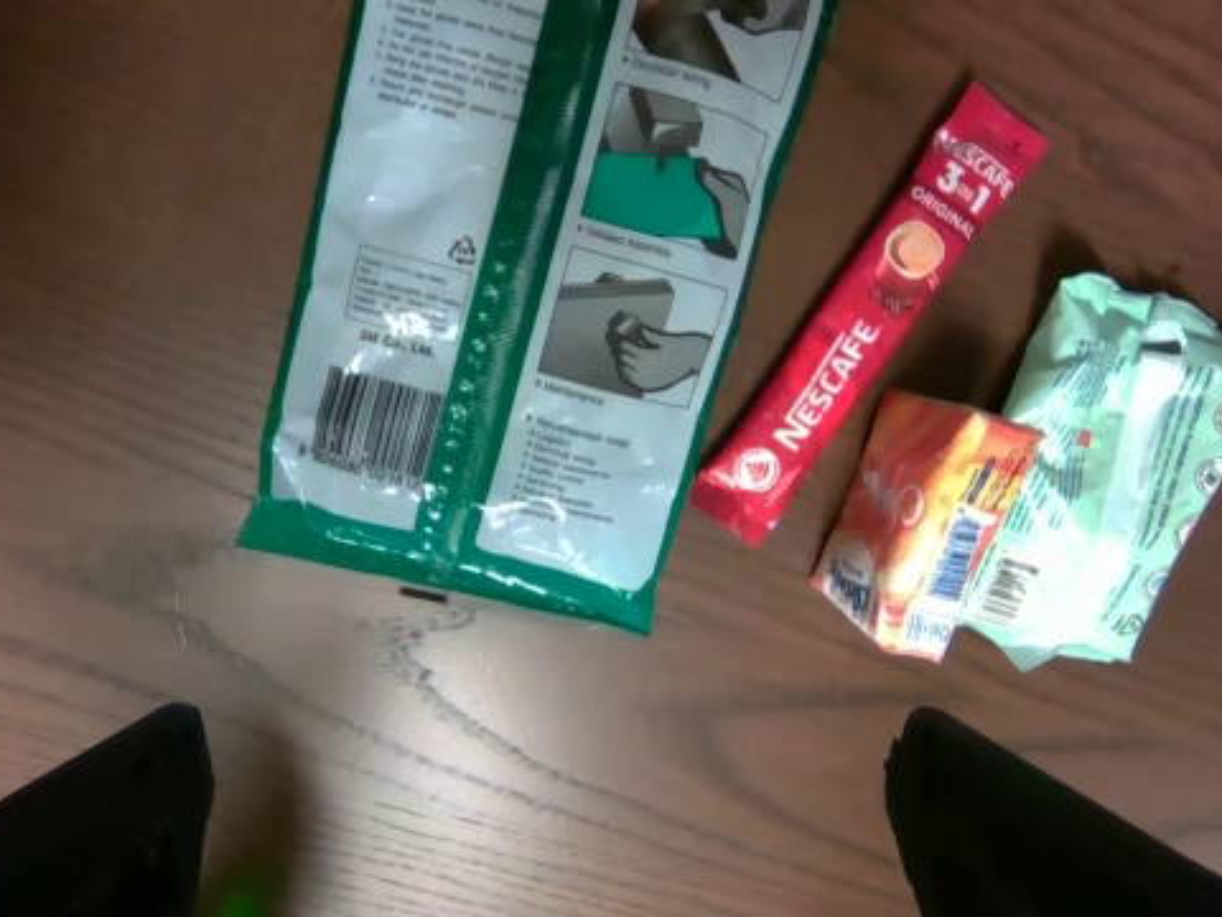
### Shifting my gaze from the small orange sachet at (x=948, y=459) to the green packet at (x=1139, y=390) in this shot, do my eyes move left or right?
right

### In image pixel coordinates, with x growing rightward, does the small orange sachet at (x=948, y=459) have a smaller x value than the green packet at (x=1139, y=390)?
yes

